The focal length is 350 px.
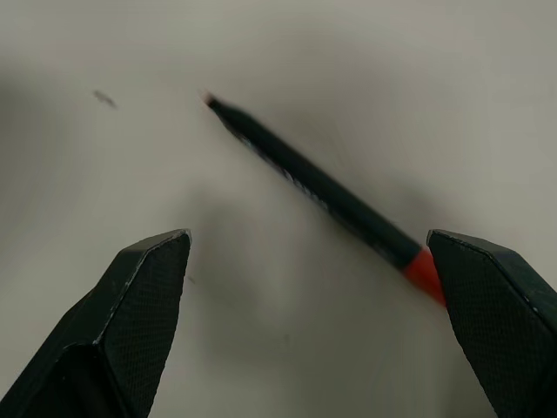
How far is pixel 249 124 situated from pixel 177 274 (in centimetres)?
6.7

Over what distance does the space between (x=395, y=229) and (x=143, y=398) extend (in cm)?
8.7

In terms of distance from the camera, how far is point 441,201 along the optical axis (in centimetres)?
12.2

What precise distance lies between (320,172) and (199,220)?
0.150 feet

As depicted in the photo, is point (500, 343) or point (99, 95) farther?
point (99, 95)

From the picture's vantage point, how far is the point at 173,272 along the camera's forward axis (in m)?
0.09

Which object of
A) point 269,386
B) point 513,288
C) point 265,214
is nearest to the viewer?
point 513,288

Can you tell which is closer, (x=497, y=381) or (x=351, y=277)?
(x=497, y=381)

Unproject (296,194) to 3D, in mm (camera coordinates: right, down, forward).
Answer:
(6, -6, 124)

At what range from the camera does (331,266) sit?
0.12 meters

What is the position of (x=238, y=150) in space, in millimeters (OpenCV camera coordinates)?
(-15, -23, 129)

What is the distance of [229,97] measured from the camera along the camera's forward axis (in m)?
0.14

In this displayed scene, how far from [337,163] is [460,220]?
0.156 ft

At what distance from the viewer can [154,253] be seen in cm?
7.6

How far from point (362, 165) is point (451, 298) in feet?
0.19

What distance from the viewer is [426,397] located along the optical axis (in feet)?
0.28

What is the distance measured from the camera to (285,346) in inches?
4.10

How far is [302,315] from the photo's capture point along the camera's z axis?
0.11 metres

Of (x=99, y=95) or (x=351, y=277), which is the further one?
(x=99, y=95)

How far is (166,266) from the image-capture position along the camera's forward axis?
82 millimetres

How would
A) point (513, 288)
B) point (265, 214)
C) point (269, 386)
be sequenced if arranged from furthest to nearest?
point (265, 214) → point (269, 386) → point (513, 288)

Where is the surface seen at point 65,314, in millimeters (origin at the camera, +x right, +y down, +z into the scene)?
(-38, 19, 61)

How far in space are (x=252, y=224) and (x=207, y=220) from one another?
0.02 m
